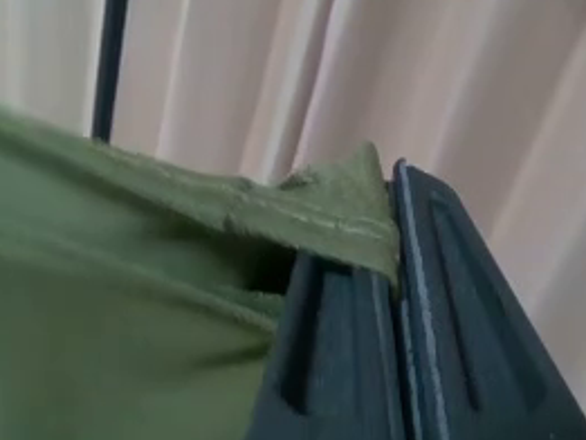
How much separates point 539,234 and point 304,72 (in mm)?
355

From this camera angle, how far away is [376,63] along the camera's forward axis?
0.883 metres

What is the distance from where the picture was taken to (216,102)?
106.6cm

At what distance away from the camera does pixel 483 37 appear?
792mm

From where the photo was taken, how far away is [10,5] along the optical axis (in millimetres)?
1199

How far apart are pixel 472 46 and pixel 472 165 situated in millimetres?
145

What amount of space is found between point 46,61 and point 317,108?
20.86 inches

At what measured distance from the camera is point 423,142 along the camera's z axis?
894mm

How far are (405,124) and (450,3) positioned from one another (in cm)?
16.2

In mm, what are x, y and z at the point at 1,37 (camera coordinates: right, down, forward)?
(-486, -307, 1243)

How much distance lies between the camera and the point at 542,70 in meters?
0.790

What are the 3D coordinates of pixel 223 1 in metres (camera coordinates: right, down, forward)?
(-0.090, -0.292, 0.977)

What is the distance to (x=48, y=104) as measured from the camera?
1267 millimetres

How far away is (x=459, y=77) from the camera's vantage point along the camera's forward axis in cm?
83.0

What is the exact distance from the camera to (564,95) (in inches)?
31.21

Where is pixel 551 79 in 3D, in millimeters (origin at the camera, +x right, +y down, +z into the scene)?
(287, -155, 792)

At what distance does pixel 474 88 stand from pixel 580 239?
215 mm
